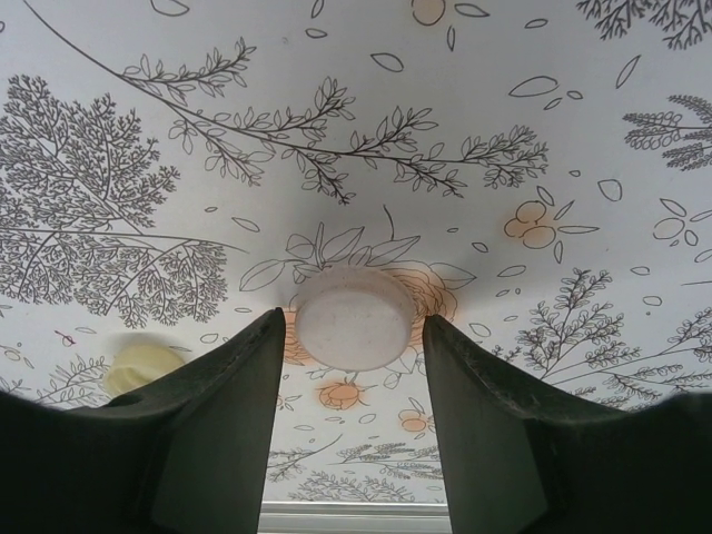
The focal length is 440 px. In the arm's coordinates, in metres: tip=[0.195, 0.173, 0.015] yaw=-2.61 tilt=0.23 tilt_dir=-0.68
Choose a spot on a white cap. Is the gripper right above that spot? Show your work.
White cap: at (354, 312)
Going straight down, the gripper lands at: (353, 321)
Gap right in the image ≈ 0.001 m
Gap up in the image ≈ 0.011 m
Image right, in the arm's axes = (cos(yaw), sin(yaw)) = (cos(-2.61), sin(-2.61)) = (-0.862, -0.507)
Image up, in the arm's axes = (-sin(yaw), cos(yaw)) = (0.507, -0.862)
Move = gap right × image right + gap up × image up = 0.001 × (-0.862, -0.507) + 0.011 × (0.507, -0.862) = (0.005, -0.010) m
New position = tip + move = (0.195, 0.173) + (0.005, -0.010) = (0.200, 0.163) m
Length of the move = √(0.005² + (-0.010)²) = 0.011 m
Lined up (within 0.02 m)? 0.011 < 0.02, so yes
